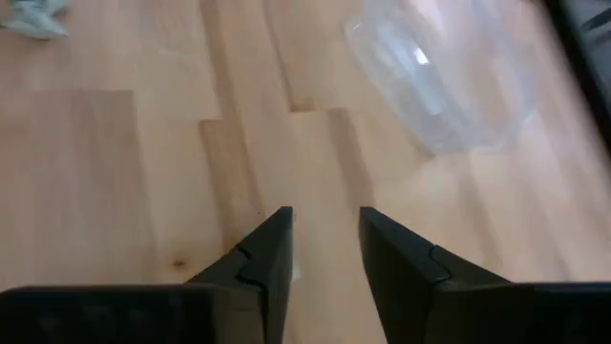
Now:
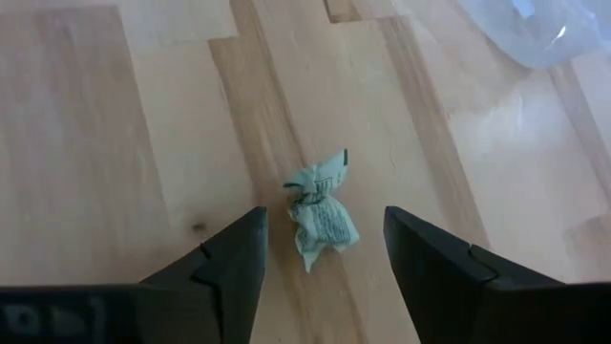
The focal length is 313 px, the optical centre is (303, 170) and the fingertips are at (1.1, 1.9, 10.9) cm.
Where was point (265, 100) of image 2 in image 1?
[237, 168]
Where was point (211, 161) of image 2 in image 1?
[192, 212]
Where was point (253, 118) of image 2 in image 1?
[226, 182]
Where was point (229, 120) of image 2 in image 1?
[208, 182]
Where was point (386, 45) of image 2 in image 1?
[332, 131]
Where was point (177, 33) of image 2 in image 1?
[175, 114]
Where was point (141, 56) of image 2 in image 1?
[147, 129]
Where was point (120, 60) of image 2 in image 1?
[130, 131]
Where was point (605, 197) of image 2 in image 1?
[487, 249]
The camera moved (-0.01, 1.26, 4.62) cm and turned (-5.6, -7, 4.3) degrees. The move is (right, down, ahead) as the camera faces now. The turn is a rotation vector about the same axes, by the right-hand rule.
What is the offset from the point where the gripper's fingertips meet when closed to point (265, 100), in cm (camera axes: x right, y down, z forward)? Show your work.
Same point in image 1: (237, 168)
Lens distortion: small
With the camera's turn undone = (237, 168) rotated by (5.6, 7, -4.3) degrees = (275, 141)
Parallax in y = 141 − 100 = 41 px
Pixels from centre = 141 − 170 = -29 px
Depth = (focal length × move down − pixels from centre × move ahead) / parallax = (313 × 1.26 − (-29) × 4.62) / 41 = (394.38 − (-133.98)) / 41 = 528.36 / 41 = 12.9 cm
Right of the camera = (x − centre x) × depth / focal length = (265 − 303) × 12.9 / 313 = -1.6 cm
Down from the camera = (y − centre y) × depth / focal length = (100 − 170) × 12.9 / 313 = -2.9 cm
Offset = (right, down, depth) − fingertips = (-1.6, -2.9, 12.9) − (1.1, 1.9, 10.9) = (-2.7, -4.8, 2.0) cm
Would closing now pinch that exact spot? no
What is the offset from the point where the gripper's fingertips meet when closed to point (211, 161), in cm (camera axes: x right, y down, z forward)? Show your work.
Same point in image 1: (192, 212)
Lens distortion: small
With the camera's turn undone = (192, 212) rotated by (5.6, 7, -4.3) degrees = (236, 187)
Parallax in y = 187 − 161 = 26 px
Pixels from centre = 187 − 170 = 17 px
Depth = (focal length × move down − pixels from centre × move ahead) / parallax = (313 × 1.26 − 17 × 4.62) / 26 = (394.38 − 78.54) / 26 = 315.84 / 26 = 12.1 cm
Right of the camera = (x − centre x) × depth / focal length = (211 − 303) × 12.1 / 313 = -3.6 cm
Down from the camera = (y − centre y) × depth / focal length = (161 − 170) × 12.1 / 313 = -0.3 cm
Offset = (right, down, depth) − fingertips = (-3.6, -0.3, 12.1) − (1.1, 1.9, 10.9) = (-4.7, -2.2, 1.2) cm
Would closing now pinch that exact spot? no
